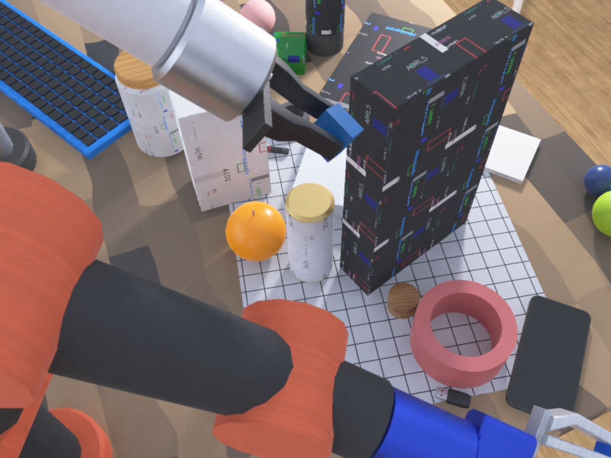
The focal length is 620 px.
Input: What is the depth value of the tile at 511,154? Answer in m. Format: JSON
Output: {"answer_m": 0.855}
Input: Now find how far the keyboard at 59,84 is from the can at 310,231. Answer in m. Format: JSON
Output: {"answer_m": 0.518}
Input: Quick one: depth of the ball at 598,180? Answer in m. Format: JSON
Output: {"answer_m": 0.793}
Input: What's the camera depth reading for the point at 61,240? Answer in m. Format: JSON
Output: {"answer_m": 0.279}
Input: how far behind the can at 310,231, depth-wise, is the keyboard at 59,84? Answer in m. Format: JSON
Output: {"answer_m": 0.279}
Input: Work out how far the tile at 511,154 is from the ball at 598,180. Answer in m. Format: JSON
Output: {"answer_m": 0.117}
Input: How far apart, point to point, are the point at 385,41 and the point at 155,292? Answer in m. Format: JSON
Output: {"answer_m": 0.764}
